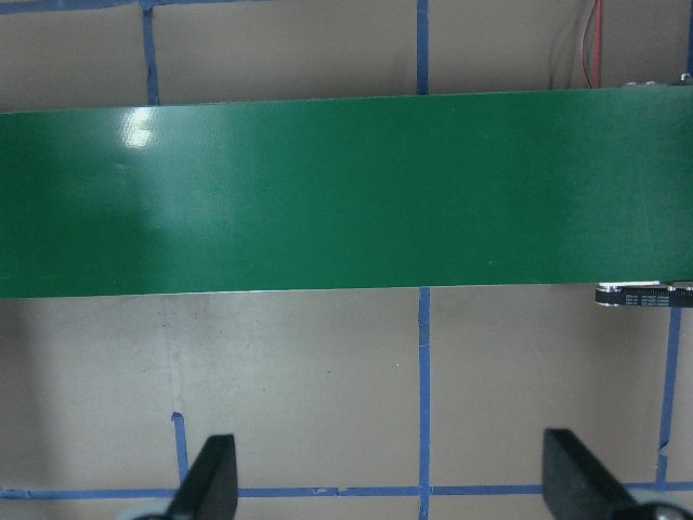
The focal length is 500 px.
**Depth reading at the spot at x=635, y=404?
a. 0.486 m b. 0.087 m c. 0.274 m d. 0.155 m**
a

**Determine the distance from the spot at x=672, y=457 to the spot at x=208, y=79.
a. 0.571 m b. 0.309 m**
a

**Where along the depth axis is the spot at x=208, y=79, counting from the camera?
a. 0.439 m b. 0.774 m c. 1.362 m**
a

